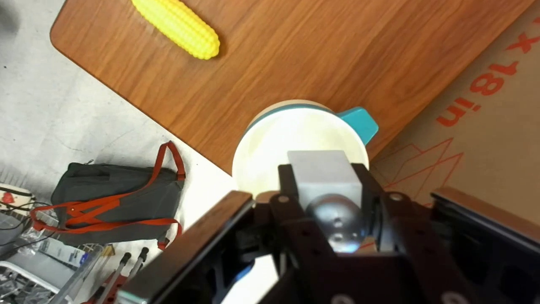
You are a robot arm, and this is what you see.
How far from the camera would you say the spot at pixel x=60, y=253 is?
1.123 m

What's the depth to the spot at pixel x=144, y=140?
1.085 m

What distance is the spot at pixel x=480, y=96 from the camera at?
0.307 m

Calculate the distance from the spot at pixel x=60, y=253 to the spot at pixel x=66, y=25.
1.116 m

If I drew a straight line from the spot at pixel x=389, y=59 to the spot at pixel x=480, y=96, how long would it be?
0.099 m

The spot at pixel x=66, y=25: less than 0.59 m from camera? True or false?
true

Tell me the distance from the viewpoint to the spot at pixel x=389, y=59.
0.304 m

